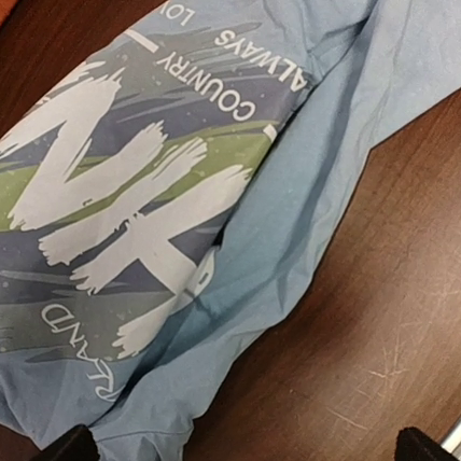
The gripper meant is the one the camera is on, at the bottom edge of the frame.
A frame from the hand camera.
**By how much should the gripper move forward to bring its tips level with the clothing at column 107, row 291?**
Estimated 9.8cm.

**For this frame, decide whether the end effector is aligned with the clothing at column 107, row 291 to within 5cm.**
No

